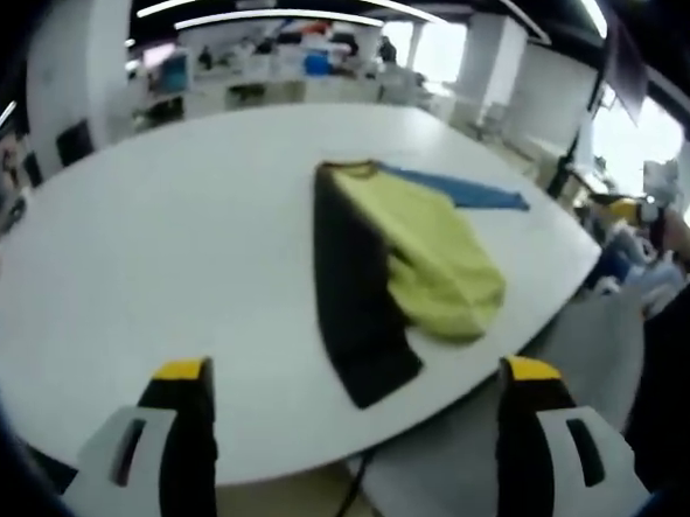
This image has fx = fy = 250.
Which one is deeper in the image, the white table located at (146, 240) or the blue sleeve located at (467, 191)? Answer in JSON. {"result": "blue sleeve"}
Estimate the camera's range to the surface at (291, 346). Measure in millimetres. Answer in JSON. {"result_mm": 255}
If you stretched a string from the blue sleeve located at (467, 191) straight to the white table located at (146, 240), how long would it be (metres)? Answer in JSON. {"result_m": 0.686}
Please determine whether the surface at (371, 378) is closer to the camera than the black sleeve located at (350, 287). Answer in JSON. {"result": true}
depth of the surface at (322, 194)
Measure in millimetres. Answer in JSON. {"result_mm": 434}
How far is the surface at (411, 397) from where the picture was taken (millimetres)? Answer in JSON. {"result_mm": 225}
